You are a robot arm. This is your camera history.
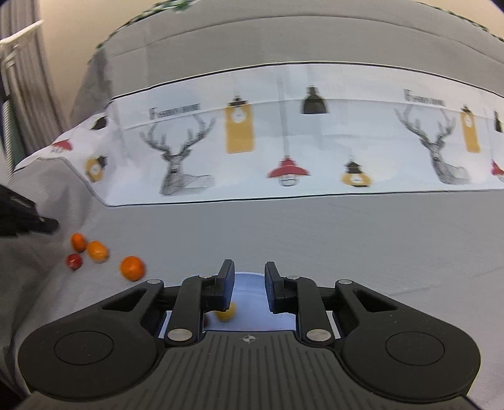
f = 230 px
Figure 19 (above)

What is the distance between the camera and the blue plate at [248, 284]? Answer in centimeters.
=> About 27.7 cm from the camera.
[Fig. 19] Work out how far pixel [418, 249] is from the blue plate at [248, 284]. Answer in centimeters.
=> roughly 25.7 cm
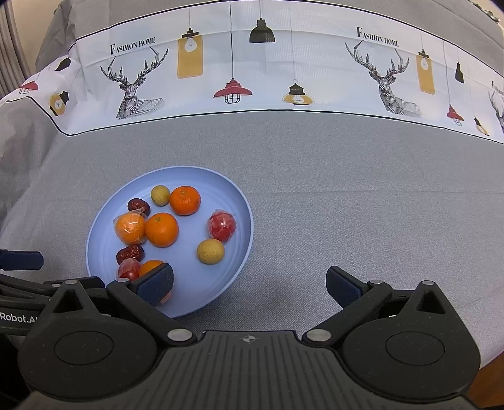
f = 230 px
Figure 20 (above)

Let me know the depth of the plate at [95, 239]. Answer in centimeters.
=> 24.7 cm or so.
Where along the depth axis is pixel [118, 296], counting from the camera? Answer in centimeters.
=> Somewhere near 7.5 cm.
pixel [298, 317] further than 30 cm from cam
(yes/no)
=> No.
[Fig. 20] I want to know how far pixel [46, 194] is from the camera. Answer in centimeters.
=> About 32.6 cm.
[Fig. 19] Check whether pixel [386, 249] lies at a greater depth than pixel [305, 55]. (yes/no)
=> No.
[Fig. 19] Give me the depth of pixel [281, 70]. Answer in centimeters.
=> 45.7 cm or so.
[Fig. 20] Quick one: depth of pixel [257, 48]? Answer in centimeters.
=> Pixel [257, 48] sits about 44.5 cm away.
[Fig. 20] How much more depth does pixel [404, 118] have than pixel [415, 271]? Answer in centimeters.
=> About 20.8 cm.
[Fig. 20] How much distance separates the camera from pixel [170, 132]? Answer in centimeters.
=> The depth is 40.5 cm.
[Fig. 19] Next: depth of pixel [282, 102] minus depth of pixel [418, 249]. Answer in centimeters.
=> About 18.7 cm.
